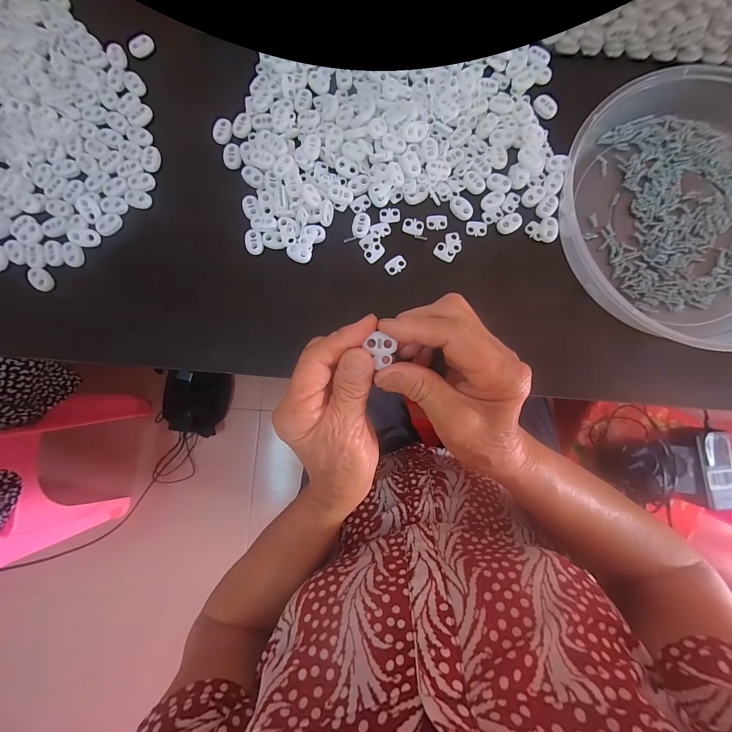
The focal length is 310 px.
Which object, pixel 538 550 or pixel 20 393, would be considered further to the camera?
pixel 20 393

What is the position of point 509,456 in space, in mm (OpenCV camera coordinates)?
(90, 57, 194)

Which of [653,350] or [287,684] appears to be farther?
[653,350]

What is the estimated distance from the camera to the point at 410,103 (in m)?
0.28

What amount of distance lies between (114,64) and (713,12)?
1.717 ft

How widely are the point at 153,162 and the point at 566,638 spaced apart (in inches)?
18.47

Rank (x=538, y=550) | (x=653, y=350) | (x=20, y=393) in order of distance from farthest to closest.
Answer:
(x=20, y=393) → (x=653, y=350) → (x=538, y=550)

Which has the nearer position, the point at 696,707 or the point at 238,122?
the point at 696,707

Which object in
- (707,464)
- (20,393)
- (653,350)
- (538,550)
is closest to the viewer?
(538,550)

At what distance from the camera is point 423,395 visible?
0.19m

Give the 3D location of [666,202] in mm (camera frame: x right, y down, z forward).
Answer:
(271, -148, 279)

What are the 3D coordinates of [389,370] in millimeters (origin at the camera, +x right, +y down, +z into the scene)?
(14, 3, 189)

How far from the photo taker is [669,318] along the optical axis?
26.6 cm

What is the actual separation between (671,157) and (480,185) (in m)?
0.18

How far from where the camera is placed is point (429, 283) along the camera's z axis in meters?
0.28

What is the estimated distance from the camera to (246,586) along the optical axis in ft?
0.85

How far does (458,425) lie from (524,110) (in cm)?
30.2

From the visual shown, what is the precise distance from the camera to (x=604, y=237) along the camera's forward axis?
278 millimetres

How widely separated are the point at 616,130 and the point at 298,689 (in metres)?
0.49

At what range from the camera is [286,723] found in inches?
6.16

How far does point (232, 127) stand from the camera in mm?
283

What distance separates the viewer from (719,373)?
0.878ft

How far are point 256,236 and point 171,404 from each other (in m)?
0.90
